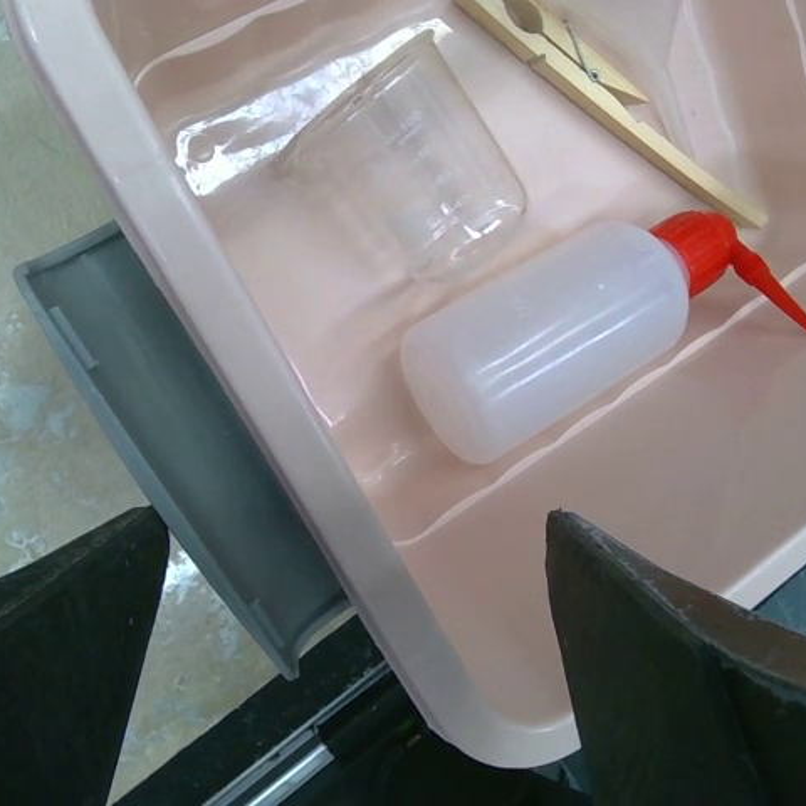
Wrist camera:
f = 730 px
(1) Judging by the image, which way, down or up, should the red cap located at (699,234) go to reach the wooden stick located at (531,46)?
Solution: up
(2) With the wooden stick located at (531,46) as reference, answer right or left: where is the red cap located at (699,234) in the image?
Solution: right
